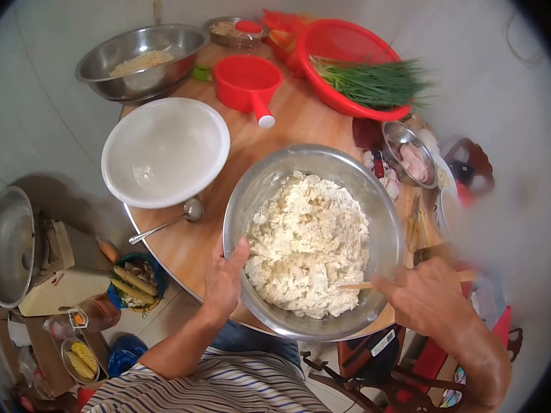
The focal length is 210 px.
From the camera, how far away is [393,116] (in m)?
0.573

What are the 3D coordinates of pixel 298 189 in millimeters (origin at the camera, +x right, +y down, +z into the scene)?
(47, -34, 426)

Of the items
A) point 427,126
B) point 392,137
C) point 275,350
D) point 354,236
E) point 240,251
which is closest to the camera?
point 240,251

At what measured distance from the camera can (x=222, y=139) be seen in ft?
1.341

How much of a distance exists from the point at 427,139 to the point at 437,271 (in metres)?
0.870

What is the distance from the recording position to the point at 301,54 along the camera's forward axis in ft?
1.655

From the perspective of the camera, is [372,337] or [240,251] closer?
[240,251]

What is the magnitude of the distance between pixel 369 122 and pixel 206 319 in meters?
0.772

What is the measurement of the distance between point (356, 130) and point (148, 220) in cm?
66.8

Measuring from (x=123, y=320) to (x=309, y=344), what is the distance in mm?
1058

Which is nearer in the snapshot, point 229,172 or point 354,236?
point 354,236

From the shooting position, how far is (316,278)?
331 mm

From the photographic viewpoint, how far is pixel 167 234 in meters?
0.392

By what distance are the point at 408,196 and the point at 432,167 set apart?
181mm

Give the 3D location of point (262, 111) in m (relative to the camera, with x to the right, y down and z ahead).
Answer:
(-0.026, -0.207, 0.428)

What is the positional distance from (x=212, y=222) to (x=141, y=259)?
0.638m

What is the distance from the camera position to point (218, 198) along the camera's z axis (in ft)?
1.471

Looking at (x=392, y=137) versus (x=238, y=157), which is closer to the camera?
(x=238, y=157)

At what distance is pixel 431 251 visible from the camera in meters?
0.480

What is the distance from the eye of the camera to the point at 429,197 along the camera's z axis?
2.243ft

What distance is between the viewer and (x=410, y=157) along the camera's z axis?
638 millimetres

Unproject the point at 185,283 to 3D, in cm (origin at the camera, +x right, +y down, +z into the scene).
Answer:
(-17.8, 15.4, 37.7)

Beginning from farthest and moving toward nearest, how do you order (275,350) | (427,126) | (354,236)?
(427,126) > (275,350) > (354,236)
